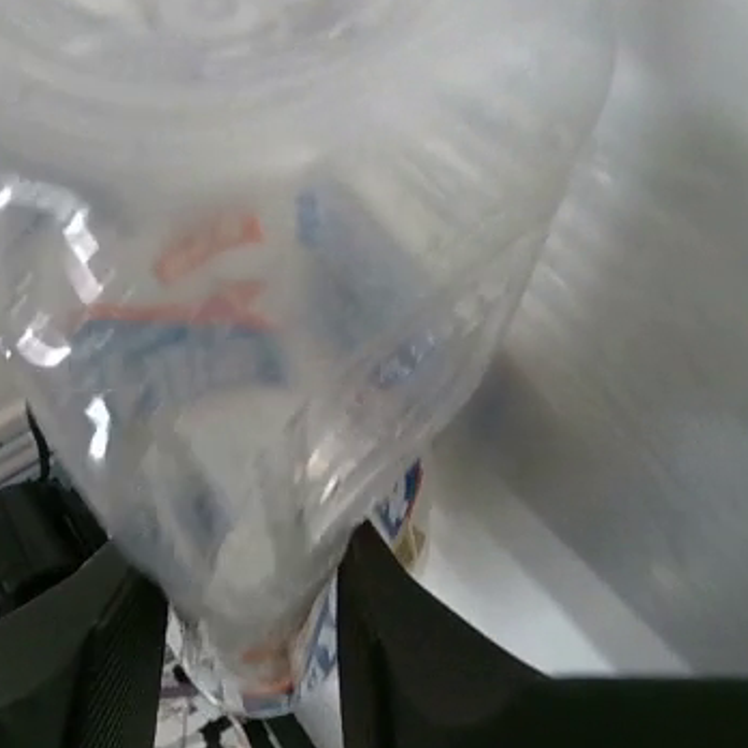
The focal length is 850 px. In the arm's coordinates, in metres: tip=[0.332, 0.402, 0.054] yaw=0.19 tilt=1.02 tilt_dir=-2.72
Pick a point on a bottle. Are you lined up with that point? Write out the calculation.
Bottle: at (231, 213)
Spot straight below the gripper: (441, 407)
Gap right in the picture: about -0.031 m
Gap up in the picture: about 0.040 m
Picture right, in the arm's axes = (cos(yaw), sin(yaw)) = (cos(0.19), sin(0.19)) = (0.982, 0.189)
Picture up, in the arm's axes = (-sin(yaw), cos(yaw)) = (-0.189, 0.982)
Move = gap right * picture right + gap up * picture up = -0.031 * (0.982, 0.189) + 0.040 * (-0.189, 0.982) = (-0.038, 0.033) m
Target = tip + move = (0.332, 0.402) + (-0.038, 0.033) = (0.294, 0.435) m
Length of the move = sqrt((-0.038)^2 + 0.033^2) = 0.050 m
Lined up (within 0.02 m)? 0.050 >= 0.02, so no
